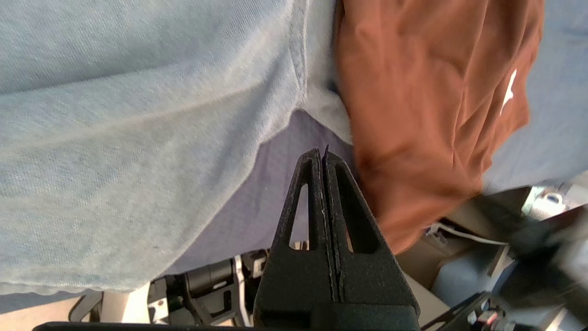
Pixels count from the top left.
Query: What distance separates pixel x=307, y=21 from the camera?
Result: 20.6 cm
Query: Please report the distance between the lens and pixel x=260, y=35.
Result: 18.9 cm
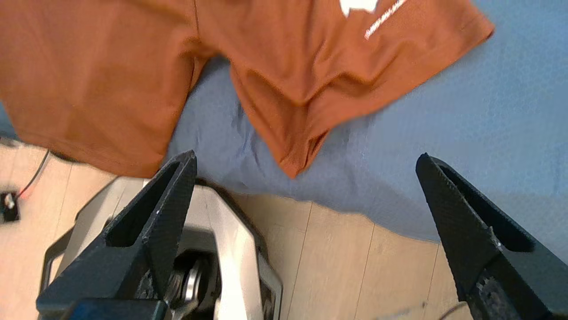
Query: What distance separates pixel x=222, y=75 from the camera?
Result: 28.6 cm
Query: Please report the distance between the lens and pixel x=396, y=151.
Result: 26.2 cm
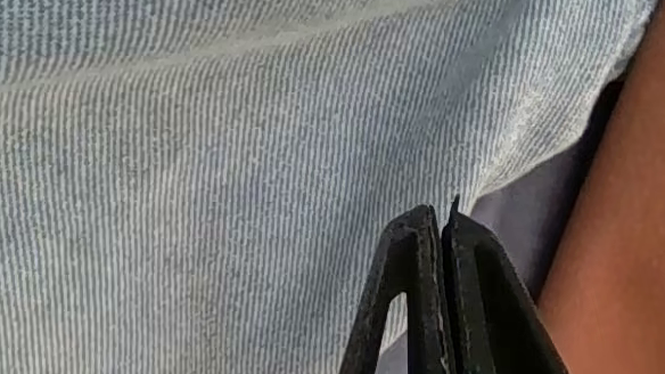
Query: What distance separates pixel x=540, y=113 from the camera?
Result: 15.2 cm
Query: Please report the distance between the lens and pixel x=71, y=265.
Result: 14.7 cm
